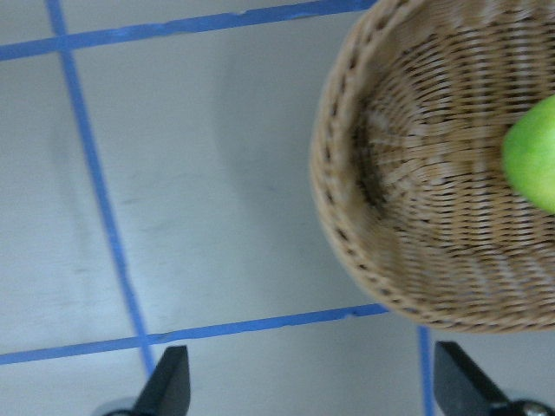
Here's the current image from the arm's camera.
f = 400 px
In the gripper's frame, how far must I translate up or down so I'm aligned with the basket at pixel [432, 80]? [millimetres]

Up by 134 mm

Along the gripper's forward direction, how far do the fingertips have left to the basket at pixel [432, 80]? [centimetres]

Approx. 14.1 cm

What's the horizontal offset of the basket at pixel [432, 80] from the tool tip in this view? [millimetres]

Right by 96 mm

